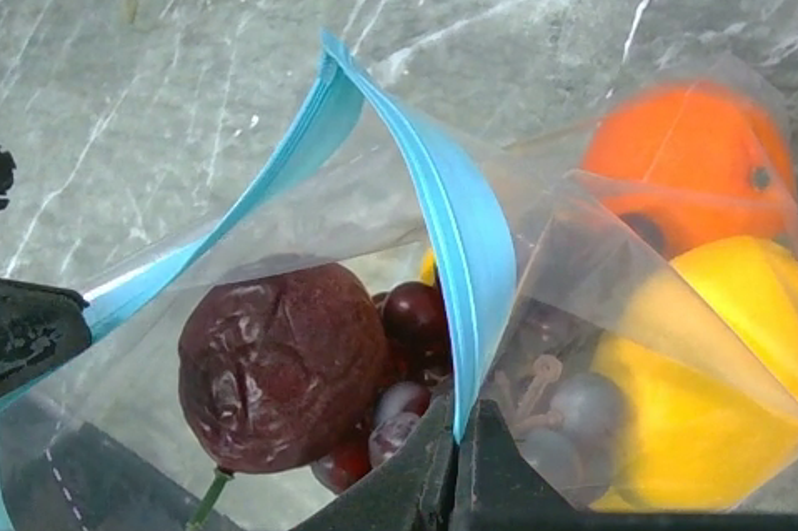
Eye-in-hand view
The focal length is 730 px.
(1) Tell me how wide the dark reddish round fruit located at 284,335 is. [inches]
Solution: roughly 2.2 inches
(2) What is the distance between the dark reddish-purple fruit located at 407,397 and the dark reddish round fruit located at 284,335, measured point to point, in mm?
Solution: roughly 38 millimeters
